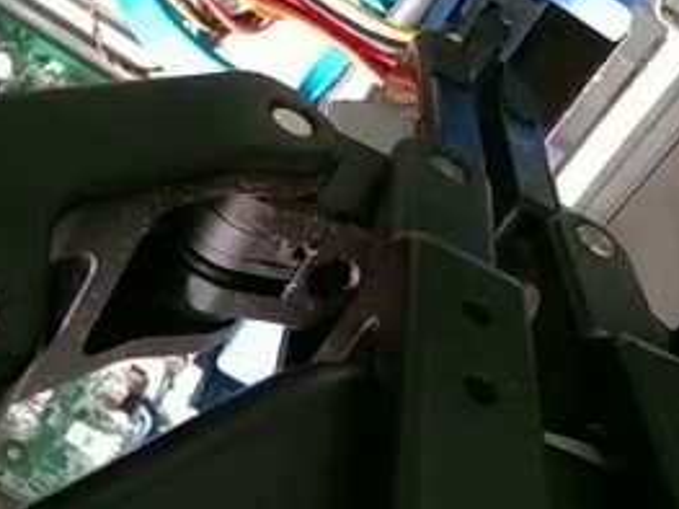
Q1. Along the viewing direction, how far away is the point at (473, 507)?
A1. Around 73 mm.

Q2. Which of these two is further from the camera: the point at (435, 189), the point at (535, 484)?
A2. The point at (435, 189).

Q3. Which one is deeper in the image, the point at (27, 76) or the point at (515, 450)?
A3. The point at (27, 76).

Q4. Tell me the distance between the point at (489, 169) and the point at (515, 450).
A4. Around 67 mm.

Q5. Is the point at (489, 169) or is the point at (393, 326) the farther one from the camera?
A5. The point at (489, 169).

